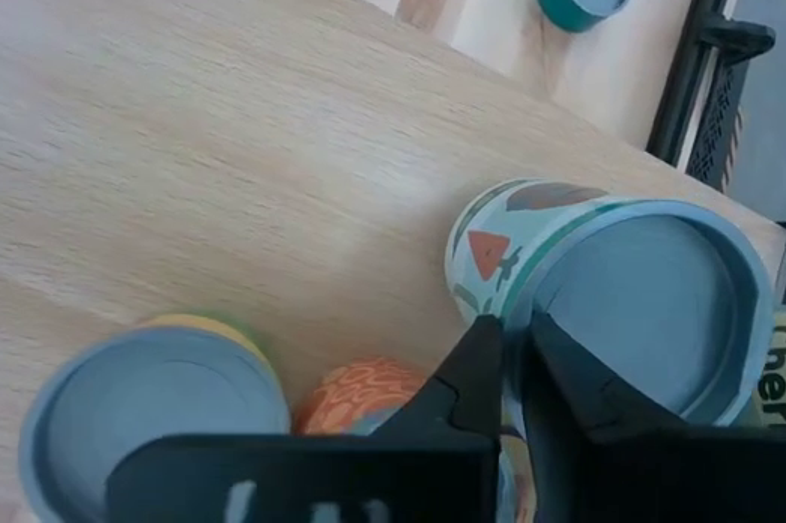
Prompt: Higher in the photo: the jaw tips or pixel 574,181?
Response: pixel 574,181

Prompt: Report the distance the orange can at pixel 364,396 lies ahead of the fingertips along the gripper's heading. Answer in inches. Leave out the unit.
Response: 1

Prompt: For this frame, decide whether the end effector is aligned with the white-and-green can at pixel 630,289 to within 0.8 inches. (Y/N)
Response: N

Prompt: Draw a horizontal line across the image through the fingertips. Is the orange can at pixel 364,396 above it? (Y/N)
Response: N

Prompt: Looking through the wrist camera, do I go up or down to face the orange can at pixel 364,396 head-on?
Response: down

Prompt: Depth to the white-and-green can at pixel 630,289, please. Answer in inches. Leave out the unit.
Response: 4

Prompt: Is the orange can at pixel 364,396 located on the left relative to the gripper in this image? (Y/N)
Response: Y

